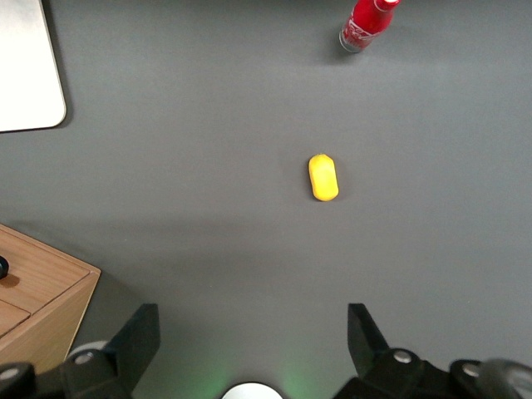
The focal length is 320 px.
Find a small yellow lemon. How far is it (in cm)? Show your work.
Location: (322, 178)
Endpoints: (319, 153), (326, 201)
Apparent size = sqrt((326 - 319)^2 + (201 - 153)^2) = 49 px
True size: about 8.2 cm
Distance = focal length * true size / apparent size = 320 * 8.2 / 49 = 53.6 cm
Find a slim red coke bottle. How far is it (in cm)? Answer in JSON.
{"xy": [367, 22], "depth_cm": 40.3}
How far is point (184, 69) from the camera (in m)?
0.540
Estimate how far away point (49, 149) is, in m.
0.576
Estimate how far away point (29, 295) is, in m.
0.513
